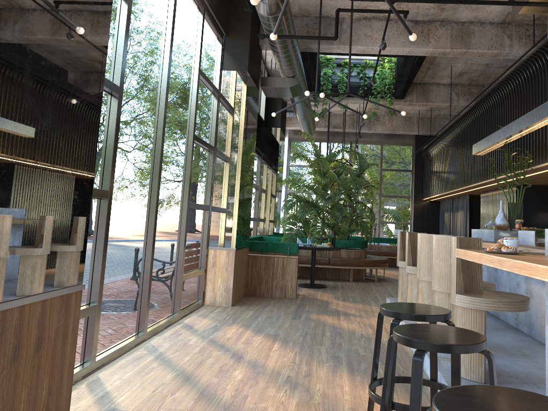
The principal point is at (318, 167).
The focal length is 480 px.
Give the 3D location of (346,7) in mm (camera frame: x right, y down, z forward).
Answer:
(410, -2429, 7225)

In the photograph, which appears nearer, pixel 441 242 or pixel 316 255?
pixel 441 242

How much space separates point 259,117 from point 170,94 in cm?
470

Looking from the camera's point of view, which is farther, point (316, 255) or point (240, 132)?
point (316, 255)

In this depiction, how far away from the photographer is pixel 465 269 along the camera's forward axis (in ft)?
12.1

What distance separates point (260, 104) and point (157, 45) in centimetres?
555

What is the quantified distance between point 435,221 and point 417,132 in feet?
8.96

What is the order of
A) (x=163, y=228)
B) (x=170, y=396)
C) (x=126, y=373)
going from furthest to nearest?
(x=163, y=228), (x=126, y=373), (x=170, y=396)

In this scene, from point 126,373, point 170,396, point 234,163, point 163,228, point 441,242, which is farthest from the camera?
point 234,163

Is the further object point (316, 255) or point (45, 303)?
point (316, 255)

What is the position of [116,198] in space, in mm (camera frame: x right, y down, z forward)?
(-1654, 252, 3885)

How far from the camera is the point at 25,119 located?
2.05 metres

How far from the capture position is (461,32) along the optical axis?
7.49 metres

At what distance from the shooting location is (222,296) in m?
6.41

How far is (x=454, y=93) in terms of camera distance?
10.7 metres

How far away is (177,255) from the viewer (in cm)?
544

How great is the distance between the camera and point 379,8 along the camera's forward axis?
7.21 metres

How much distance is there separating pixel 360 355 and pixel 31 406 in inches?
109

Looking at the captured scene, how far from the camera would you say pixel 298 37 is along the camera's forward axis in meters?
5.52

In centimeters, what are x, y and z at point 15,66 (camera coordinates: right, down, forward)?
(-126, -42, 197)

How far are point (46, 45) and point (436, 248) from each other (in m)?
3.31

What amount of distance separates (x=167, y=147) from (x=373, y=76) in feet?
10.4

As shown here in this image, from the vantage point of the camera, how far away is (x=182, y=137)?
542cm
